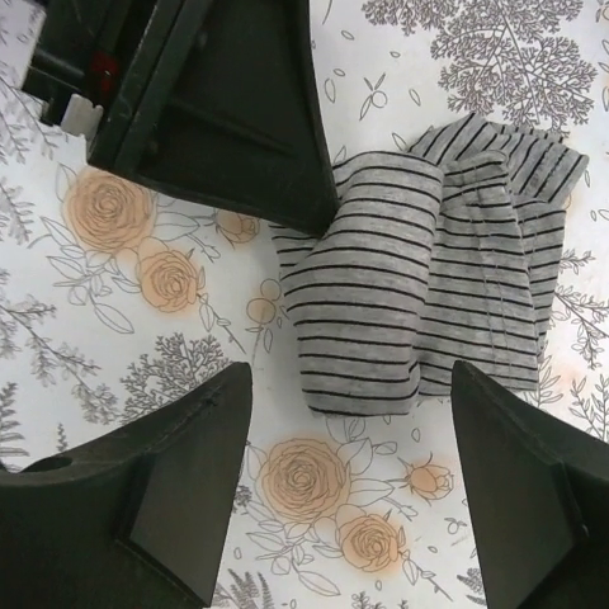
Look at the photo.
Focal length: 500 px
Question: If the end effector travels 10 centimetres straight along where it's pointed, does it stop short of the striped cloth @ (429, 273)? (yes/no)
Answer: No

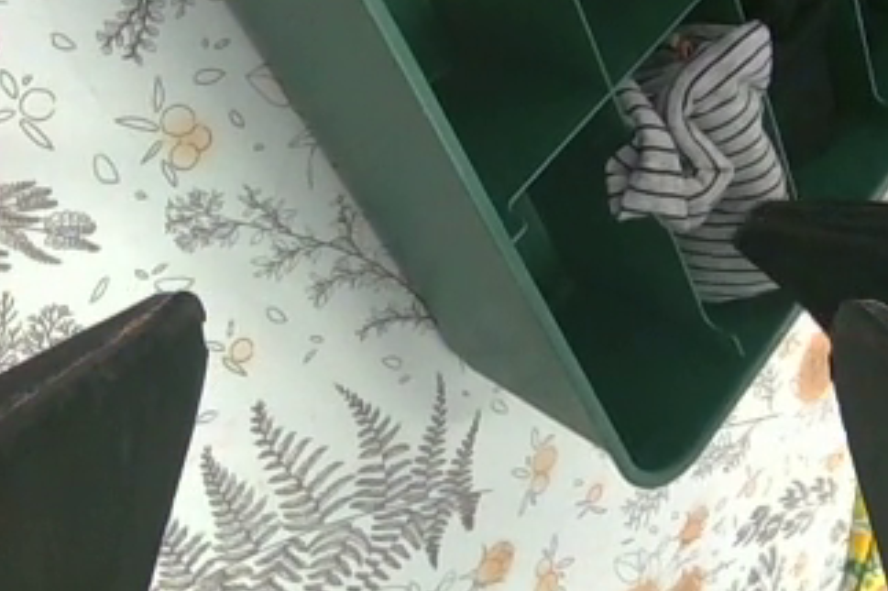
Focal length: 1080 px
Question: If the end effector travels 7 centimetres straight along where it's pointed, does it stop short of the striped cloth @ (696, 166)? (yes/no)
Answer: Yes

